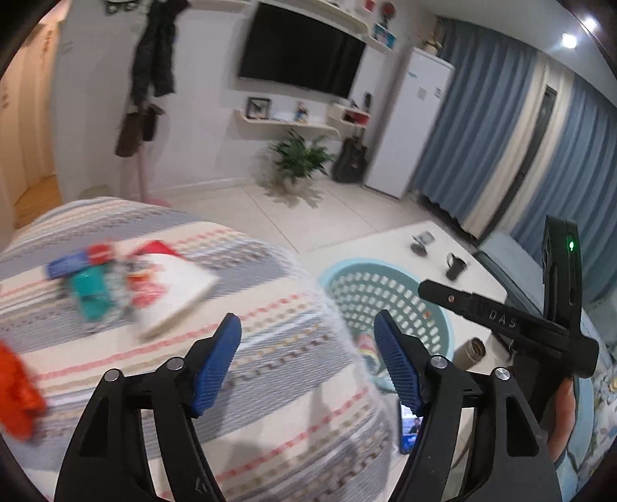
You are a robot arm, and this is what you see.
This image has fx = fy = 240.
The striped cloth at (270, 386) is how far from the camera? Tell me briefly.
Maybe 17.7 cm.

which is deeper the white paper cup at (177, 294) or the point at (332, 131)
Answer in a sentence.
The point at (332, 131) lies farther out.

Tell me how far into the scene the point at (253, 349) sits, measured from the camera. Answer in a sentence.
I'd estimate 19.8 cm.

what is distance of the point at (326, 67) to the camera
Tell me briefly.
Close to 148.9 cm.

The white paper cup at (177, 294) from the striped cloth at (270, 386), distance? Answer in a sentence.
I get 11.4 cm.

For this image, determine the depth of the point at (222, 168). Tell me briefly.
Close to 171.4 cm.

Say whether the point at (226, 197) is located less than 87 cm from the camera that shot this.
No.

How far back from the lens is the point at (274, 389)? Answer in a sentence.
It's roughly 17.6 cm from the lens.

